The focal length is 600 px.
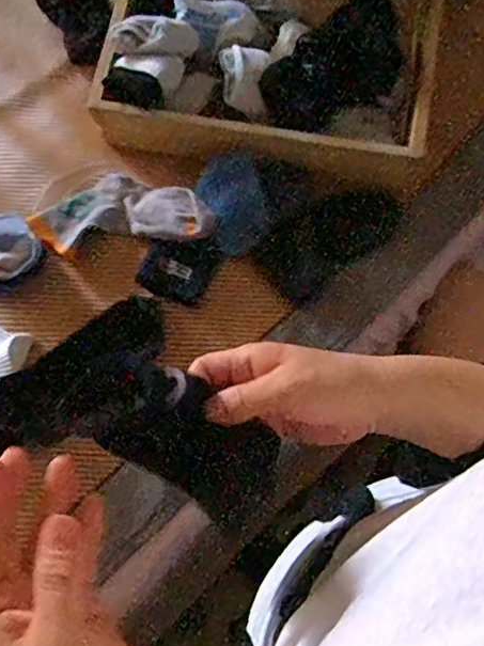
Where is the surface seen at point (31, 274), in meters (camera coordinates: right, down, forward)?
(-0.222, -0.051, 0.640)

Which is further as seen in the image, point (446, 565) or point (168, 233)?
point (168, 233)

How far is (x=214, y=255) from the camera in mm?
655

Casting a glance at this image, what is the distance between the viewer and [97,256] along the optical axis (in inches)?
25.29

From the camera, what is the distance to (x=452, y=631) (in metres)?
0.239

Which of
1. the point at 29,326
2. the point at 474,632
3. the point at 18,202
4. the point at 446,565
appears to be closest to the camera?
the point at 474,632

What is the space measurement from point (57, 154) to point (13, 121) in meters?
0.071

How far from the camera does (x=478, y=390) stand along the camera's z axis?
384 mm

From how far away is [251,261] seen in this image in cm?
66.3

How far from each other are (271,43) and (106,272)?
317 mm

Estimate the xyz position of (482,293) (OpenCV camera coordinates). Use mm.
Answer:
(277, -34, 680)

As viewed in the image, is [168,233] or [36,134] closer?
[168,233]

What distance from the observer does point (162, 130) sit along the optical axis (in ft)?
2.170

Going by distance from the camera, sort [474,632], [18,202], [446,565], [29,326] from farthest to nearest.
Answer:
[18,202]
[29,326]
[446,565]
[474,632]

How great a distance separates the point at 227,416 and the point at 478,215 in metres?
0.434

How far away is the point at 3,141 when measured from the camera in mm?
717

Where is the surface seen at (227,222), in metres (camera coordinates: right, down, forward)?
(-0.016, -0.110, 0.658)

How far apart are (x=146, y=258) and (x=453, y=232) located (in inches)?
13.45

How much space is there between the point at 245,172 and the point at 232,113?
0.069 m

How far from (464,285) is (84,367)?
16.99 inches

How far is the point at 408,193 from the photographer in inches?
25.72

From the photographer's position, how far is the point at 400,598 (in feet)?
0.885
